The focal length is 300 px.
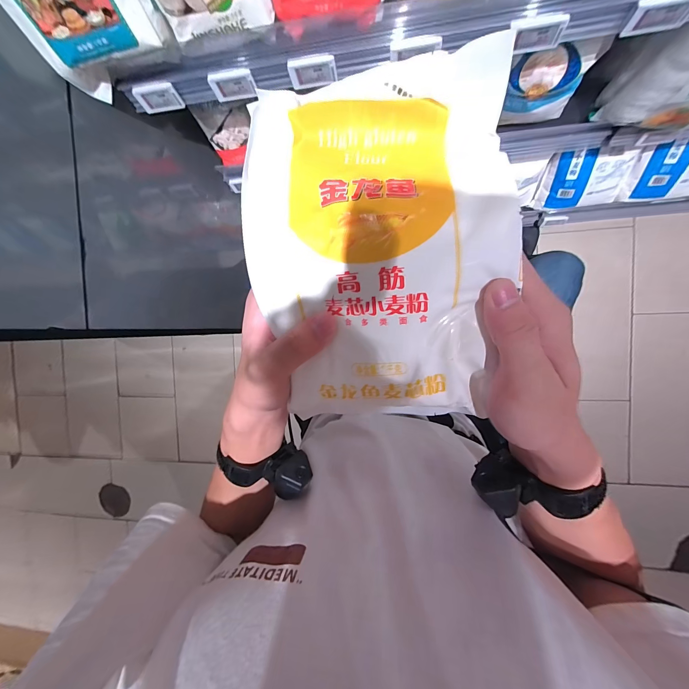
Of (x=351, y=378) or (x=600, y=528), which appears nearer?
(x=351, y=378)

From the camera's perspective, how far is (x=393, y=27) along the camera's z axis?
0.414 metres

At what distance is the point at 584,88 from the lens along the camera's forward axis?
24.98 inches

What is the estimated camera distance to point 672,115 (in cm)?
53.4

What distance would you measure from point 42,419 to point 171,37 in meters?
1.739

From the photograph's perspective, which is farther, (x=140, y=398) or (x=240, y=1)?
(x=140, y=398)

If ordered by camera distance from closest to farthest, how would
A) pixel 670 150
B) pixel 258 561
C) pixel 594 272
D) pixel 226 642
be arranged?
pixel 226 642 < pixel 258 561 < pixel 670 150 < pixel 594 272

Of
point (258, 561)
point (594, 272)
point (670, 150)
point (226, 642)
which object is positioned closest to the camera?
point (226, 642)

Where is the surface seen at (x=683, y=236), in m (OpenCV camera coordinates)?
(1.096, -0.350, 0.971)

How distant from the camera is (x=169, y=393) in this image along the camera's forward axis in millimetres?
1341

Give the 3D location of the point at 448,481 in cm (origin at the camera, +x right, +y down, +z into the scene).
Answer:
(10.8, 14.2, 31.3)

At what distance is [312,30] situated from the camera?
416 millimetres

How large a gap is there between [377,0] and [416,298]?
0.458 m

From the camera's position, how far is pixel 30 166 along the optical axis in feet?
2.655

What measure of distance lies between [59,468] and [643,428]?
2.605m

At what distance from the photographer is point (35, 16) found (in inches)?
13.92

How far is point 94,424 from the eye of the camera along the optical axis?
4.460 ft

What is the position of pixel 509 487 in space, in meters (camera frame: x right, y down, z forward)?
(0.135, 0.117, 0.247)

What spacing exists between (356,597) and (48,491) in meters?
2.011

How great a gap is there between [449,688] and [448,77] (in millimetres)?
340

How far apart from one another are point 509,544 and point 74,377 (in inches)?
69.69

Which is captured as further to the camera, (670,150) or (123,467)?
(123,467)

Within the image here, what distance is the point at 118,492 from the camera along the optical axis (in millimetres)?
1404
